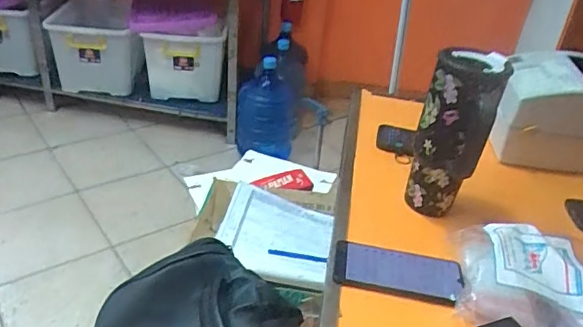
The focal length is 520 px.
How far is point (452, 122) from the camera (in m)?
0.72
